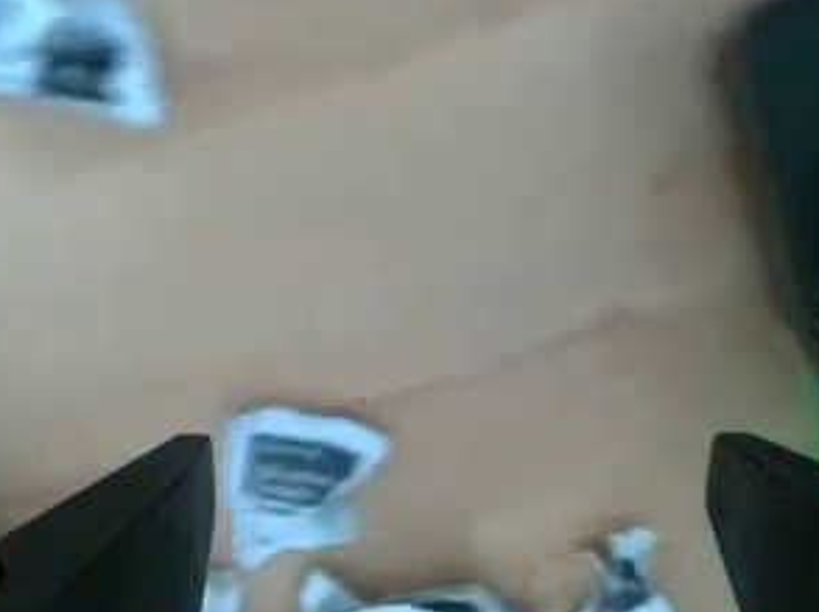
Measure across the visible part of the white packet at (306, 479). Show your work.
Actual size ≈ 4.1 cm
Endpoints: (306, 414), (306, 549)
Size in the image = 549 - 414 = 135 px
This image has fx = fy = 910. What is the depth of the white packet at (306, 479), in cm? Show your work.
Depth = focal length × actual size / size in the image = 910 × 4.1 / 135 = 27.6 cm
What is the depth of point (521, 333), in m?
0.26
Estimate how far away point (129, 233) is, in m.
0.24
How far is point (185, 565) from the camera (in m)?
0.09
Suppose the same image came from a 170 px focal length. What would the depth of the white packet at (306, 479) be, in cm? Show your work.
Depth = focal length × actual size / size in the image = 170 × 4.1 / 135 = 5.2 cm
